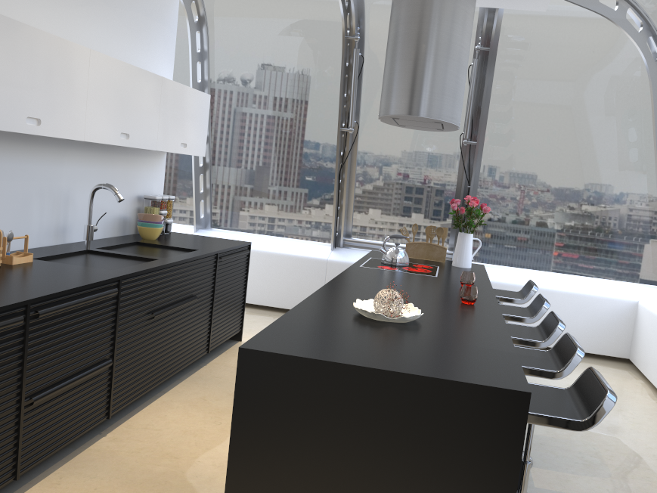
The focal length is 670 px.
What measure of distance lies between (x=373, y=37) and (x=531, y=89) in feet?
5.25

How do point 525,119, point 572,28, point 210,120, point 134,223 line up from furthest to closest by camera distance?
point 210,120
point 525,119
point 572,28
point 134,223

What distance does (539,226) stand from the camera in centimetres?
683

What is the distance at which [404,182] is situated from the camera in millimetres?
6970

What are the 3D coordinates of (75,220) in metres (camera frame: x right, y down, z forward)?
(-1.67, -0.17, 4.49)

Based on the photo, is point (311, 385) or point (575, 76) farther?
point (575, 76)

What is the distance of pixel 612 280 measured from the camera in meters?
6.87

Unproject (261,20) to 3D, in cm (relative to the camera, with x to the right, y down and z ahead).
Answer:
(-66, -222, 663)

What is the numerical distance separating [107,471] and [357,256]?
415 cm

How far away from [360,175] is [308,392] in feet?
16.1

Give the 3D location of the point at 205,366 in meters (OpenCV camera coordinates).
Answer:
(-0.90, 0.88, 4.94)

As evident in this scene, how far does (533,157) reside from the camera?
6.59m

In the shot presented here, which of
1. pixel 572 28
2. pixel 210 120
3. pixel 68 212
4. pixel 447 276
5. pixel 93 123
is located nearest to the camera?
pixel 93 123

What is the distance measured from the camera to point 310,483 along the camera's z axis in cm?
235

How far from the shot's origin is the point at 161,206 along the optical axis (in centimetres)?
540

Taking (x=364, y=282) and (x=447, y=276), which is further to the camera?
(x=447, y=276)

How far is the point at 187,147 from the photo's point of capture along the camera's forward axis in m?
5.28

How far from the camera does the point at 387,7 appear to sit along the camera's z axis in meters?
6.21

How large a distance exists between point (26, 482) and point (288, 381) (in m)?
1.47

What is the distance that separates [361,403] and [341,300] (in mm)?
1189

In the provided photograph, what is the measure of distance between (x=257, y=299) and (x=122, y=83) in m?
3.32

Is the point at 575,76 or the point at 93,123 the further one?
the point at 575,76

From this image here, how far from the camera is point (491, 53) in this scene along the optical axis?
19.8 feet
